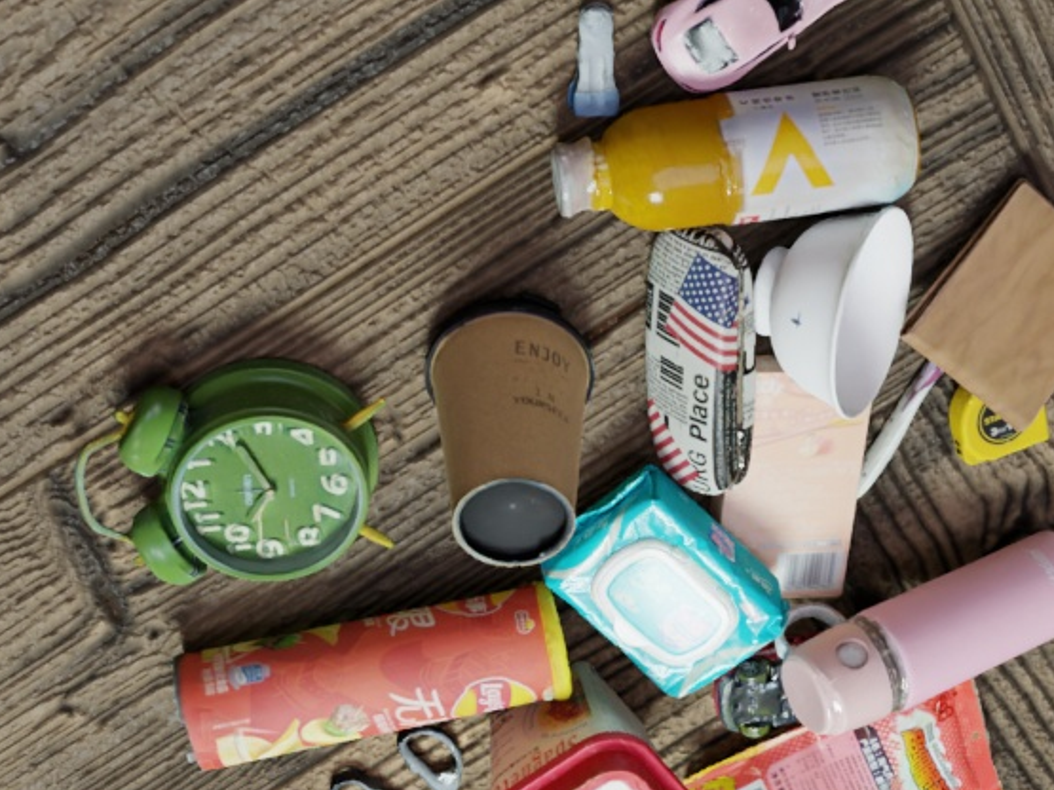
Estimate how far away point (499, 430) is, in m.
0.872
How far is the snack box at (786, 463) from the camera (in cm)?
103.9
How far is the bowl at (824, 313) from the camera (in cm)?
95.7
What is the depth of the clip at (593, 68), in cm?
88.9
